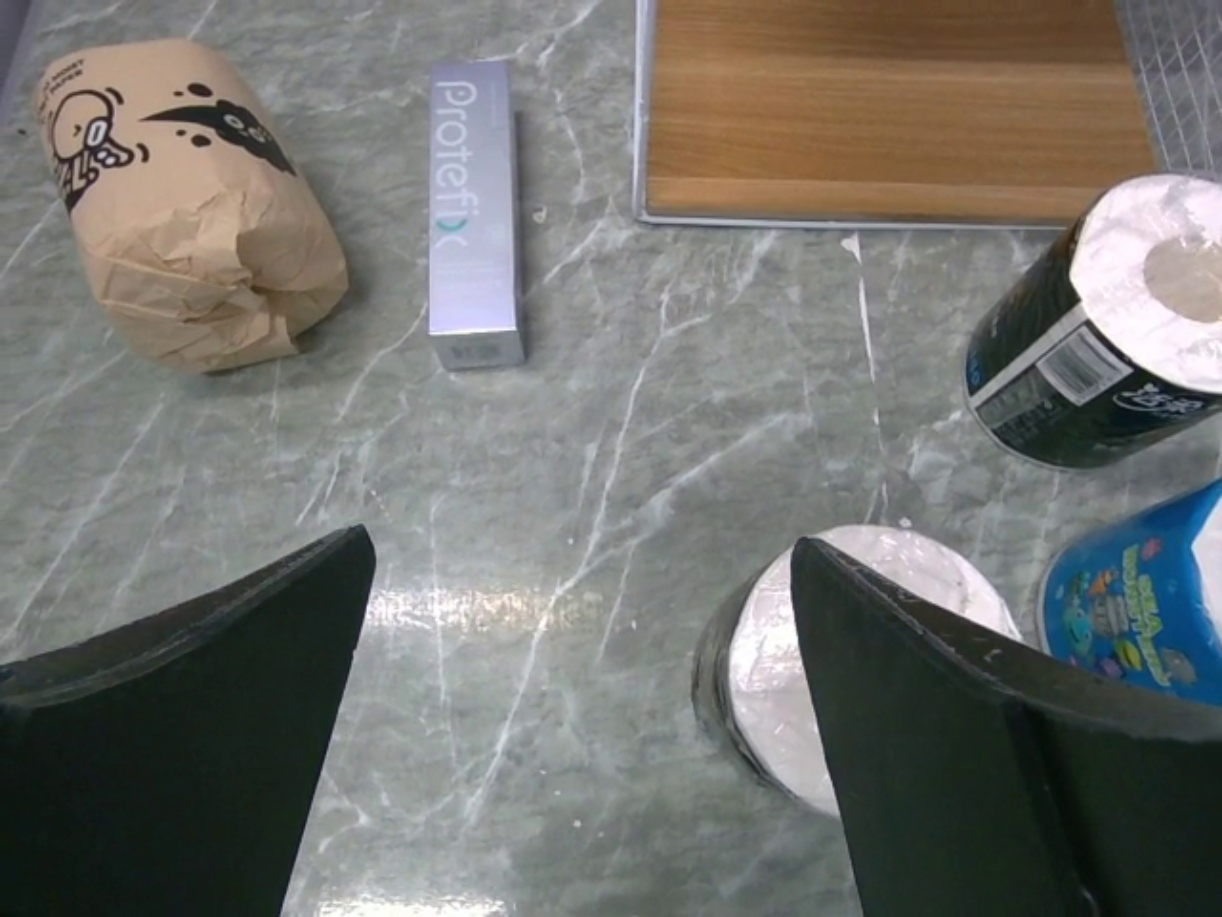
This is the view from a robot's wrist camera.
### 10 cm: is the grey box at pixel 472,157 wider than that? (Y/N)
N

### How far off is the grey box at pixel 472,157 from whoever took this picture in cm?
38.9

